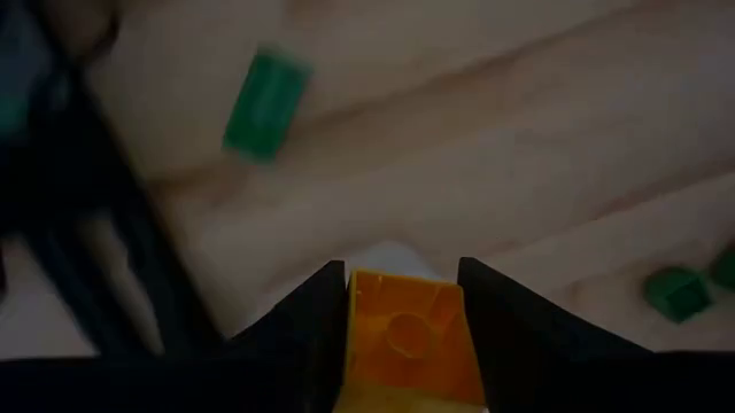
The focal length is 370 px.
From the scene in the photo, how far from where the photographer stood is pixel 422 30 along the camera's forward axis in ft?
0.783

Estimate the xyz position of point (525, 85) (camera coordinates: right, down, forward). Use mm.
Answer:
(107, -85, 254)

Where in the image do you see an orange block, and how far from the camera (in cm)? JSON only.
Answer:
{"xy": [405, 339], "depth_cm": 8.9}

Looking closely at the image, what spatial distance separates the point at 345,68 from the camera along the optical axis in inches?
9.50

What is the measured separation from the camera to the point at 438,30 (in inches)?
9.43

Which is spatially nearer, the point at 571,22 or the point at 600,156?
the point at 571,22

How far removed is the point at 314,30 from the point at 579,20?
176 mm

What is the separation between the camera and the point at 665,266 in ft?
0.995

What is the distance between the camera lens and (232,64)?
0.771 feet

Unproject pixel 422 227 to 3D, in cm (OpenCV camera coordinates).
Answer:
(3.9, 1.3, 27.6)

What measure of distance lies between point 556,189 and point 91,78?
32.5 cm

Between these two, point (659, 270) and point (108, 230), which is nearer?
point (108, 230)

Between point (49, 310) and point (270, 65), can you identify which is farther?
point (49, 310)

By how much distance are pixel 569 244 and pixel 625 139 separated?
3.45 inches

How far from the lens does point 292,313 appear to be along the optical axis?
2.71 inches

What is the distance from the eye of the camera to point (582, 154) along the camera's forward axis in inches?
10.68

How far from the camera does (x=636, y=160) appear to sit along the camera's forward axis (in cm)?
27.6

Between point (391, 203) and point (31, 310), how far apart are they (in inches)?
10.30
